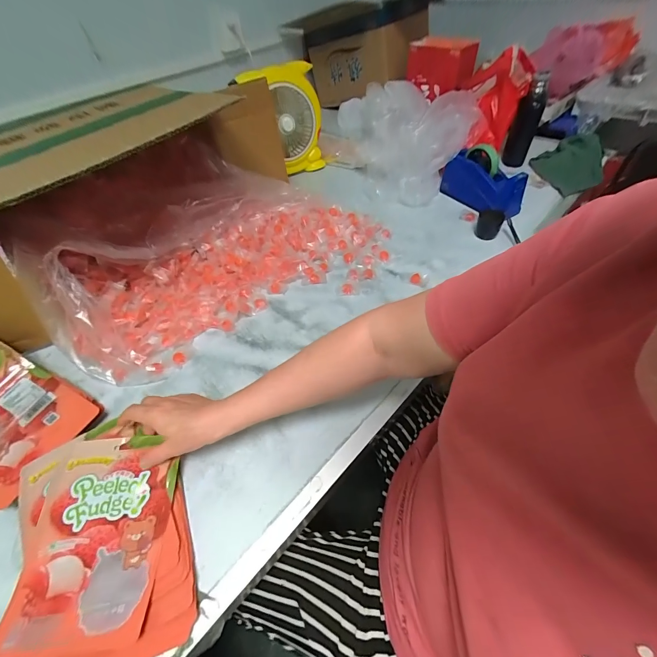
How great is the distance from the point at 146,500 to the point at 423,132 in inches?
36.16

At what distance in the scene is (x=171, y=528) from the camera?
1.253 feet

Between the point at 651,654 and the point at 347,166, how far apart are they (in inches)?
43.82

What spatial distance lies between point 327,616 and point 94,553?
0.294 meters

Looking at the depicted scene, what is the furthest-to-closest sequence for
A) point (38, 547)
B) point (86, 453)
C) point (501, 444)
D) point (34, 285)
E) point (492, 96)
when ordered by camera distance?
point (492, 96) > point (34, 285) > point (86, 453) > point (38, 547) > point (501, 444)

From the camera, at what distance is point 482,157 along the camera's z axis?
0.752 meters

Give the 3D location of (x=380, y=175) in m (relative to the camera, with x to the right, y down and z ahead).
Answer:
(0.153, -0.450, 0.925)

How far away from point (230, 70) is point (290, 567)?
132.4 centimetres

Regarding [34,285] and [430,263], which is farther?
[430,263]

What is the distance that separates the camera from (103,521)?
390 millimetres

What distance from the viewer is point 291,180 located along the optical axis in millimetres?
990

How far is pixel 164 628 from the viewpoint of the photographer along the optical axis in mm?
328

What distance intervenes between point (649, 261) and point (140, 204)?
0.820m

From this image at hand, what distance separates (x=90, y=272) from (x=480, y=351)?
0.695 meters

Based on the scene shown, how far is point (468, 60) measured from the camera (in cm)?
98.1

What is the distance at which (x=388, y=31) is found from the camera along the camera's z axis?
40.97 inches

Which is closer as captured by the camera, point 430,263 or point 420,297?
point 420,297

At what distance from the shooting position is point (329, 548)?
474 mm

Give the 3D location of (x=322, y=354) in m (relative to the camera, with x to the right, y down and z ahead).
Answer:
(-0.007, 0.031, 0.379)

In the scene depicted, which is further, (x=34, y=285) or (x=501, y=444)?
(x=34, y=285)

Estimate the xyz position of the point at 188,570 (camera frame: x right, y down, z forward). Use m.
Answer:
(-0.161, 0.279, 0.364)

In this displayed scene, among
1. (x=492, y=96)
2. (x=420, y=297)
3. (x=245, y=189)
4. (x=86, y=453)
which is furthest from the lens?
(x=492, y=96)

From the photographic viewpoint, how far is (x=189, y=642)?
33.3cm
